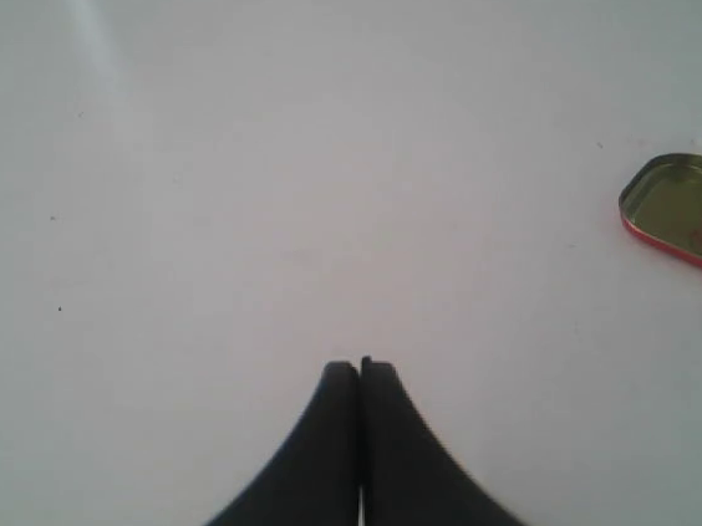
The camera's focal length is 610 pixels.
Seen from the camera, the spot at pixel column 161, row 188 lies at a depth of 0.38 m.
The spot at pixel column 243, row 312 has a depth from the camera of 0.31 m.
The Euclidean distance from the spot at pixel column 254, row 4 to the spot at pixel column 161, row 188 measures 0.30 m.
